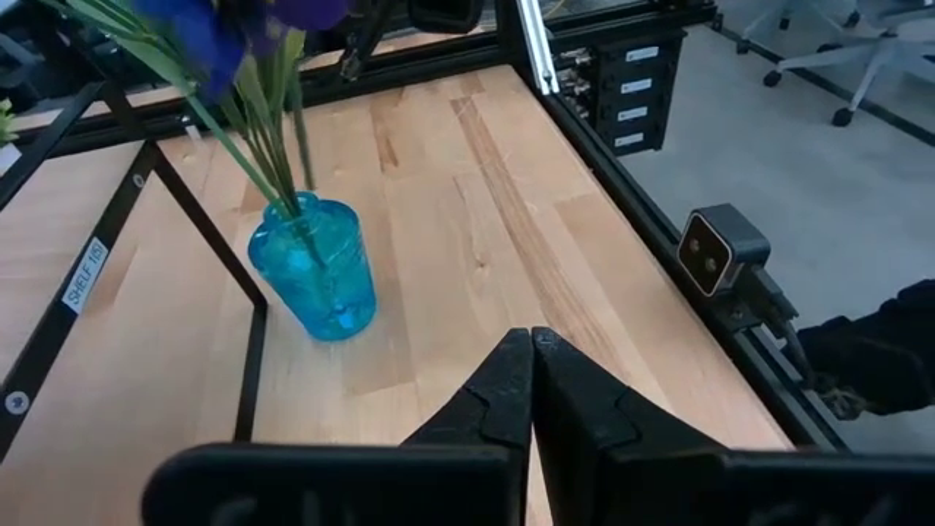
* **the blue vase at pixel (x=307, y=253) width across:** 6.5 cm.
